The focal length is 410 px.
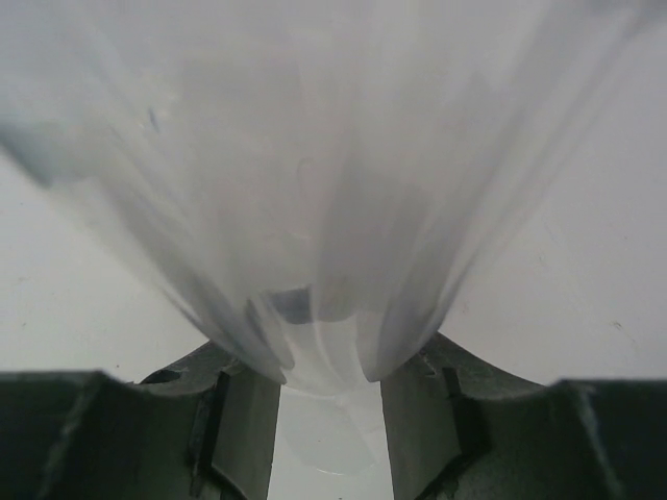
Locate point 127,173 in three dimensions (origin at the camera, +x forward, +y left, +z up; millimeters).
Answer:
(294, 152, 56)

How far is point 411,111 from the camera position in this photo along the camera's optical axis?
0.894ft

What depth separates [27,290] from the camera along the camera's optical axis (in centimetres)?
28.3

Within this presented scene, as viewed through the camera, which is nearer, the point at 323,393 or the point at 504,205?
the point at 323,393

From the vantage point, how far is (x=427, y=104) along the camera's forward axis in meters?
0.272

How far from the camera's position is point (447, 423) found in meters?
0.060

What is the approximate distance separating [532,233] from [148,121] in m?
0.269

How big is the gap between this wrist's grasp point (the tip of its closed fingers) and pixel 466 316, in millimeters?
99

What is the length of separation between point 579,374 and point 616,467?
195 millimetres

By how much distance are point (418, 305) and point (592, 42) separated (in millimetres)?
208

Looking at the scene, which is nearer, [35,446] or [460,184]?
[35,446]

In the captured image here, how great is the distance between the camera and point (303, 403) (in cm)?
21.8

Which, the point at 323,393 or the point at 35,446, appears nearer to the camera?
the point at 35,446

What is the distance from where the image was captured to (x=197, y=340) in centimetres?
24.3

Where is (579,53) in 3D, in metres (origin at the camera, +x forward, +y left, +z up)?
(0.263, -0.159, 0.128)

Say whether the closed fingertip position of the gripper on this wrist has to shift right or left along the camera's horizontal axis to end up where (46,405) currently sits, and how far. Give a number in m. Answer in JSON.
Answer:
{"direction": "left", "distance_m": 0.022}

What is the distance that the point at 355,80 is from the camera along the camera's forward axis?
28.3 centimetres

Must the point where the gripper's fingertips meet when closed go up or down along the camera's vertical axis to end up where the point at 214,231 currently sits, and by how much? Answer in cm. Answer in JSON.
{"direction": "up", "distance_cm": 2.9}

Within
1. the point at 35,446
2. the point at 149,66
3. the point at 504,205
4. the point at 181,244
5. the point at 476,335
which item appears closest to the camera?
the point at 35,446

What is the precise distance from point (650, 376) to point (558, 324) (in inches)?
1.73

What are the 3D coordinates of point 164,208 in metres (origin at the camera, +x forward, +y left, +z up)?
(0.284, 0.121, 0.029)

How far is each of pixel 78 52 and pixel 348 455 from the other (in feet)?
1.105

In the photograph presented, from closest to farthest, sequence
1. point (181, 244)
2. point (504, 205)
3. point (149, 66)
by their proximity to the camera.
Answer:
point (504, 205)
point (181, 244)
point (149, 66)

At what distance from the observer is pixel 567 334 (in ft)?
0.664

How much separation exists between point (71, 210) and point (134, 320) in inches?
4.45

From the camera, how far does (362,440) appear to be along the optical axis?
0.205m

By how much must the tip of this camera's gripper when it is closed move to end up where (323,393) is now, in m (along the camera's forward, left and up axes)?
(0.067, 0.005, -0.060)
